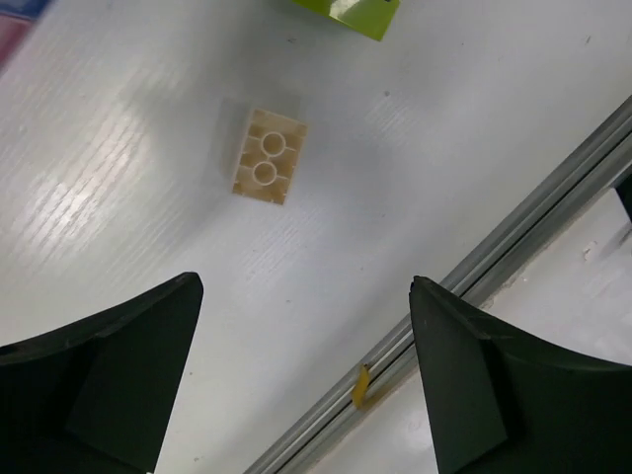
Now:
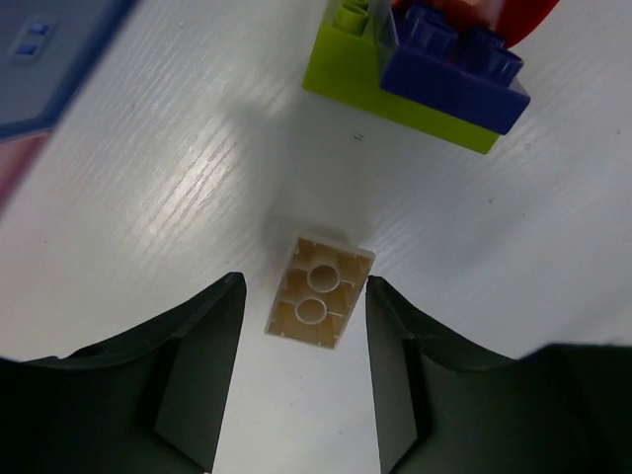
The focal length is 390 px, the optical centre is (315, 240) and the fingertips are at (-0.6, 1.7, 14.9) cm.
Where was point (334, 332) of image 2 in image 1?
[283, 191]
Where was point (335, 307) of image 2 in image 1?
[283, 171]
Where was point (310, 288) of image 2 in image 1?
[263, 153]
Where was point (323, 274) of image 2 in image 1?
[272, 141]
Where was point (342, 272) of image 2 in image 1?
[286, 140]
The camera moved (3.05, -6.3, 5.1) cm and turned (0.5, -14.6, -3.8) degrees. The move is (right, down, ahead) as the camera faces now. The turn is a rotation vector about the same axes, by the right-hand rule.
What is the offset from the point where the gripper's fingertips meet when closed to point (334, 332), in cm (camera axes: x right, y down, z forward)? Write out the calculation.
In image 1: (283, 191)
Lens distortion: small
Corrected for the turn = (283, 191) rotated by (-0.5, 14.6, 3.8) degrees = (386, 195)
Parallax in y = 195 − 332 = -137 px
Pixels from centre = 195 − 240 = -45 px
Depth = (focal length × move down − pixels from centre × move ahead) / parallax = (390 × (-6.3) − (-45) × 5.1) / (-137) = (-2457 − (-229.5)) / (-137) = -2227.5 / (-137) = 16.3 cm
Right of the camera = (x − centre x) × depth / focal length = (334 − 315) × 16.3 / 390 = 0.8 cm
Down from the camera = (y − centre y) × depth / focal length = (332 − 240) × 16.3 / 390 = 3.8 cm
From the fingertips = (right, down, depth) − fingertips = (0.8, 3.8, 16.3) − (-0.6, 1.7, 14.9) = (1.4, 2.1, 1.4) cm
Between the fingers? no
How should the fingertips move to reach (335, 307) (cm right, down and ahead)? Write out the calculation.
In image 1: (283, 171)
Lens distortion: small
Corrected for the turn = (283, 171) rotated by (-0.5, 14.6, 3.8) degrees = (388, 175)
Parallax in y = 175 − 307 = -132 px
Pixels from centre = 175 − 240 = -65 px
Depth = (focal length × move down − pixels from centre × move ahead) / parallax = (390 × (-6.3) − (-65) × 5.1) / (-132) = (-2457 − (-331.5)) / (-132) = -2125.5 / (-132) = 16.1 cm
Right of the camera = (x − centre x) × depth / focal length = (335 − 315) × 16.1 / 390 = 0.8 cm
Down from the camera = (y − centre y) × depth / focal length = (307 − 240) × 16.1 / 390 = 2.8 cm
From the fingertips = (right, down, depth) − fingertips = (0.8, 2.8, 16.1) − (-0.6, 1.7, 14.9) = (1.4, 1.1, 1.2) cm
Between the fingers? maybe
